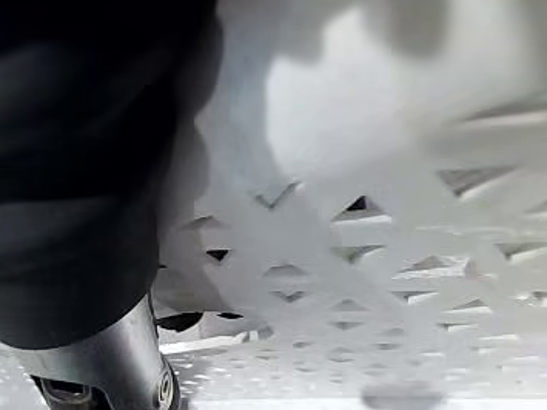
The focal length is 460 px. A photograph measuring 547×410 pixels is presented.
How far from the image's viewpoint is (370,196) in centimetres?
7.2

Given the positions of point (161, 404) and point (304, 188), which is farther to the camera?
point (161, 404)

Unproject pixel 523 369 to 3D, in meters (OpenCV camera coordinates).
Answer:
(0.064, 0.043, 0.130)

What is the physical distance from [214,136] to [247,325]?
0.204ft

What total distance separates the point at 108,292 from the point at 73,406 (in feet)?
0.139

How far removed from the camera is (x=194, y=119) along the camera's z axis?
0.064 metres

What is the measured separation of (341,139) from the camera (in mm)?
62

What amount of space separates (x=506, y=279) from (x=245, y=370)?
0.311ft

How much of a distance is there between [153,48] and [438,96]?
31mm

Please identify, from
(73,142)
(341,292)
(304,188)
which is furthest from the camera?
(341,292)

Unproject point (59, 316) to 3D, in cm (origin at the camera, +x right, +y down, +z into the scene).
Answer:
(-3.1, 1.6, 6.3)

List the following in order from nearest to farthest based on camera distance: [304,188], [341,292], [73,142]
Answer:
[73,142] < [304,188] < [341,292]

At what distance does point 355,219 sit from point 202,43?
0.036m

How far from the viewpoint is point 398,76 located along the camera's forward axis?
0.182 feet

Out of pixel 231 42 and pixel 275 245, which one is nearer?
pixel 231 42

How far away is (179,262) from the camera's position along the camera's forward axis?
8.8cm

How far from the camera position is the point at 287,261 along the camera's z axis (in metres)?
0.086

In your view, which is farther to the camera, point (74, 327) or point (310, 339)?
point (310, 339)

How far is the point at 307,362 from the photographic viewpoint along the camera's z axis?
0.146 meters

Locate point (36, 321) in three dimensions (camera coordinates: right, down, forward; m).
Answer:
(-0.035, 0.017, 0.063)

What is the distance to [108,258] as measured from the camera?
61mm

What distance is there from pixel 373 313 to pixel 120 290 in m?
0.061

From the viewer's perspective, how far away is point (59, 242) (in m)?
0.055
